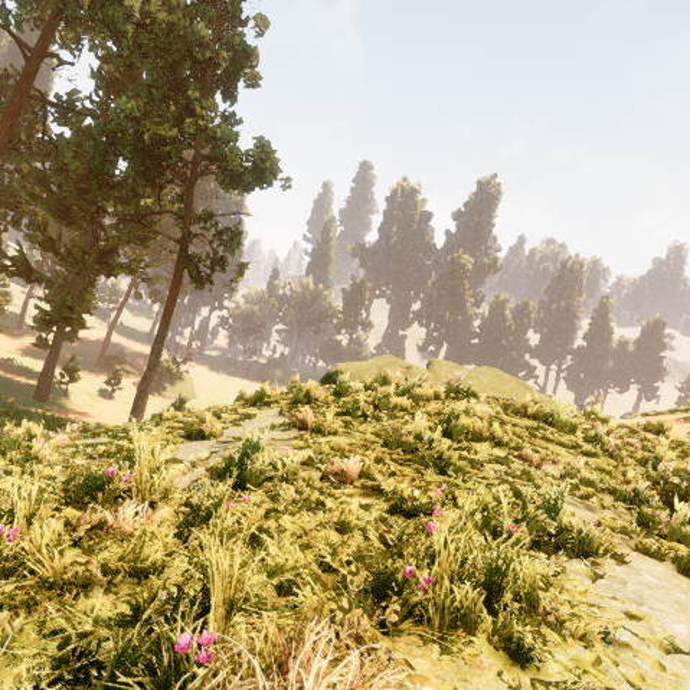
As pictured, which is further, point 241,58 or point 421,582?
point 241,58

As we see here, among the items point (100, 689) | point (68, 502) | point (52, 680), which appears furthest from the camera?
point (68, 502)

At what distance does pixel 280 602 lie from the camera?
1896 millimetres

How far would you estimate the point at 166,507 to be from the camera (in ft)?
9.61

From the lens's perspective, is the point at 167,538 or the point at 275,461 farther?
the point at 275,461

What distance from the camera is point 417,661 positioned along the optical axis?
65.5 inches

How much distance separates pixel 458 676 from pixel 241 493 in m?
2.11

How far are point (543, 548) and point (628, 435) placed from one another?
886 centimetres

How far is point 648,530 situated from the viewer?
4668 mm

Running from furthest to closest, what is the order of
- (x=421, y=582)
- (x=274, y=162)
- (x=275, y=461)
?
(x=274, y=162) → (x=275, y=461) → (x=421, y=582)

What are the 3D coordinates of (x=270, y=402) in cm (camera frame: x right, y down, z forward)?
(-151, 117, 936)

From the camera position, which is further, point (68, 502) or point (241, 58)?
point (241, 58)

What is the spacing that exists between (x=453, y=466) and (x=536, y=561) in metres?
2.12

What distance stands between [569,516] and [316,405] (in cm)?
510

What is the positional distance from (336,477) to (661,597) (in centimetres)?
251

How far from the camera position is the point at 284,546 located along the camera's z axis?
2.43m

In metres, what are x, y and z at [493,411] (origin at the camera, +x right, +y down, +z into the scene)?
(2.83, 1.26, 8.82)

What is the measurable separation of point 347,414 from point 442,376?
9.02 m

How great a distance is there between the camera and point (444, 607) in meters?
2.08

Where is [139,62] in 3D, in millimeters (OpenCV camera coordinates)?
(-11483, -15747, 25380)

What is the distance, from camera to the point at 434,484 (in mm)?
4181

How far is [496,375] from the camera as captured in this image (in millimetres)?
15964

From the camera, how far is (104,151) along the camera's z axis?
81.1 ft
